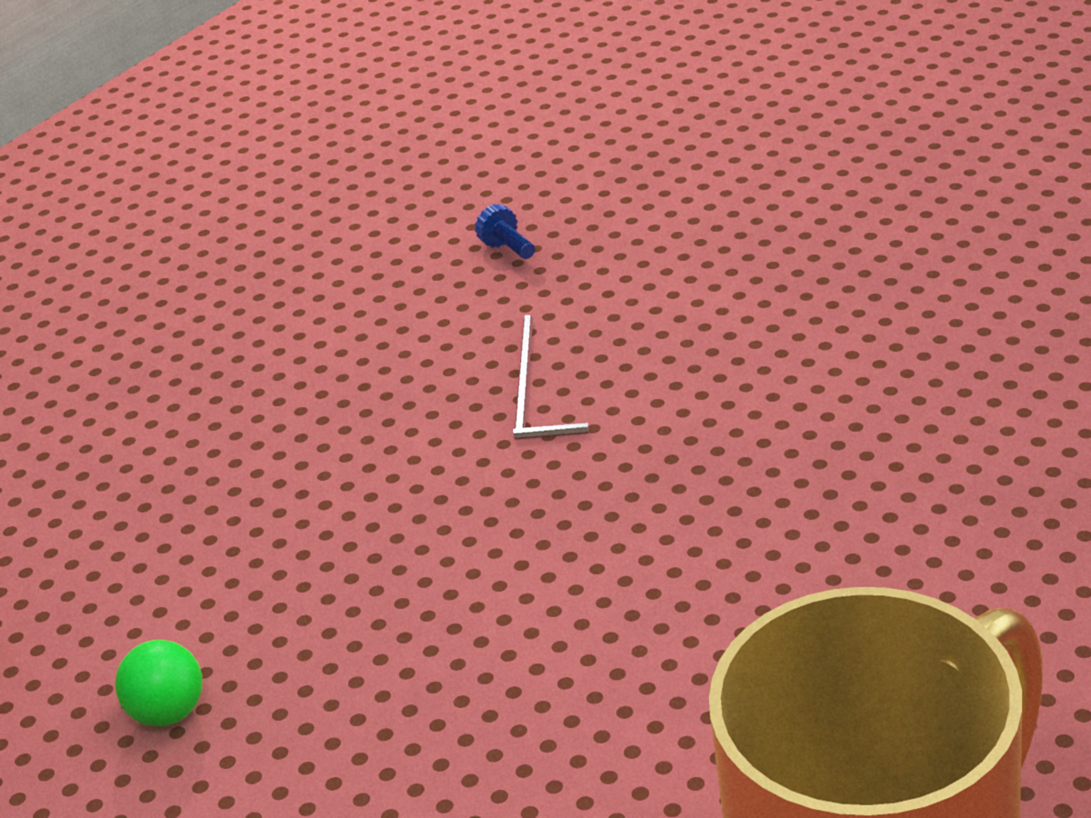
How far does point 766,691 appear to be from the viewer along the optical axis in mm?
544

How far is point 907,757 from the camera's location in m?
0.569

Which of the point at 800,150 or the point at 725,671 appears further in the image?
the point at 800,150

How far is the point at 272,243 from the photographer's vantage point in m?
0.928

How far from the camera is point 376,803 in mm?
649

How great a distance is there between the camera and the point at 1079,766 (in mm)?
622

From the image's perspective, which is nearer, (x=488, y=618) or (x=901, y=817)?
(x=901, y=817)

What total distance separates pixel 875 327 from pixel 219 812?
333mm

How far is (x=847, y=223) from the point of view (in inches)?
34.47

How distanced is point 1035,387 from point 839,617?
26.3cm

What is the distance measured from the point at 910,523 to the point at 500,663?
157mm

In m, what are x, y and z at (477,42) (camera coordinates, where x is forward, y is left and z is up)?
(1.057, 0.036, 0.195)

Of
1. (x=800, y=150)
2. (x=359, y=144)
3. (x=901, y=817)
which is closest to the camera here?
(x=901, y=817)

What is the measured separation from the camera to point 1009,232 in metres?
0.853

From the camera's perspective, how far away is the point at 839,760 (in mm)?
574

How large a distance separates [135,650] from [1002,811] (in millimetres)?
314

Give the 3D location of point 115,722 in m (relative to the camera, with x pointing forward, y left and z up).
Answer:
(0.695, 0.150, -0.109)
